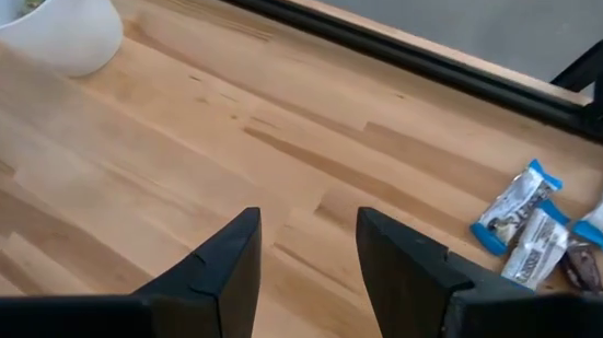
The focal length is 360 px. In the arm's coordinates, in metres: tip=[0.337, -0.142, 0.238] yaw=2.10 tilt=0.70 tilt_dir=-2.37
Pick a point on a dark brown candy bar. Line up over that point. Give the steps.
Dark brown candy bar: at (578, 264)
Where the gripper would land: (344, 260)
Gap right in the picture ≈ 0.195 m
Gap up in the picture ≈ -0.007 m
Picture right, in the arm's axes = (cos(yaw), sin(yaw)) = (cos(2.10), sin(2.10)) = (-0.505, 0.863)
Picture up, in the arm's axes = (-sin(yaw), cos(yaw)) = (-0.863, -0.505)
Move = gap right · picture right + gap up · picture up = 0.195 · (-0.505, 0.863) + (-0.007) · (-0.863, -0.505) = (-0.092, 0.172) m
Goal = tip + move = (0.337, -0.142) + (-0.092, 0.172) = (0.245, 0.030) m
Length of the move = √((-0.092)² + 0.172²) = 0.195 m
Lined up before moving (within 0.02 m)? 0.195 ≥ 0.02, so no
